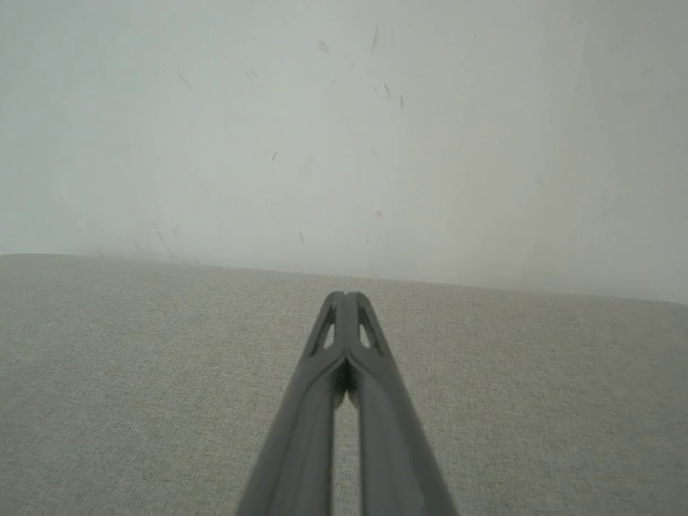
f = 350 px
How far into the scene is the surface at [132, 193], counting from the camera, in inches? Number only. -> 23.8
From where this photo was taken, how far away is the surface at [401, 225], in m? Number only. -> 0.521
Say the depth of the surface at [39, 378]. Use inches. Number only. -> 10.7
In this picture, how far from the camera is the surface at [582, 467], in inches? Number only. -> 7.8
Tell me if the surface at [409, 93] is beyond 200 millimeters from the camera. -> Yes.
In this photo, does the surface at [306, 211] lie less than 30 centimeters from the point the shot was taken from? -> No.
